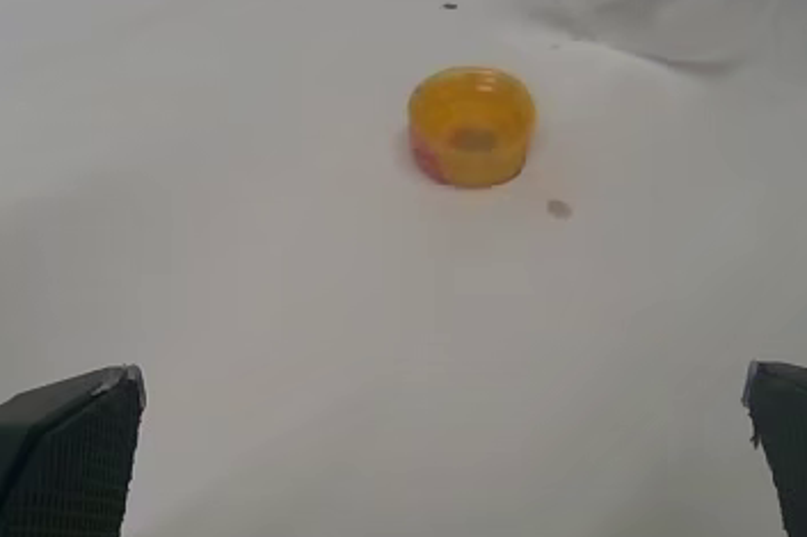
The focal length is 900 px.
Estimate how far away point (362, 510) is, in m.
0.144
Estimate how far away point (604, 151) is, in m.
0.211
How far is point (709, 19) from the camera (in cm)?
24.3
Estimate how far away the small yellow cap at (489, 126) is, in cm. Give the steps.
Real size: about 2.8 cm
Edge pixels: (410, 126), (533, 126)
Size in pixels = 533 - 410 = 123 px
Distance = focal length * real size / size in pixels = 900 * 2.8 / 123 = 20.5 cm
